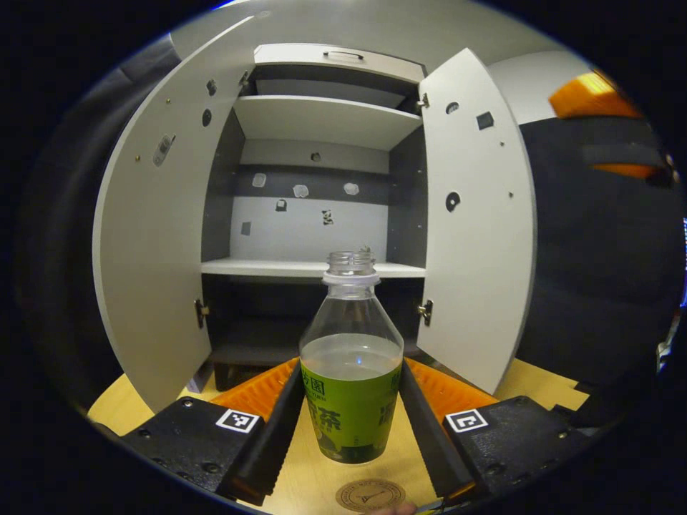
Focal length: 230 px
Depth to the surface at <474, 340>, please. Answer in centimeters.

About 30.0 cm.

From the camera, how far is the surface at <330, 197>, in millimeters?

About 673 mm.

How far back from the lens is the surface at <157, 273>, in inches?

About 8.4 in.

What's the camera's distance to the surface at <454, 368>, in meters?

About 0.330 m.

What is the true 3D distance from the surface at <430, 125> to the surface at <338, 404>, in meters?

About 0.585 m.

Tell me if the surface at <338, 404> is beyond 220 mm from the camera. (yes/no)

No.

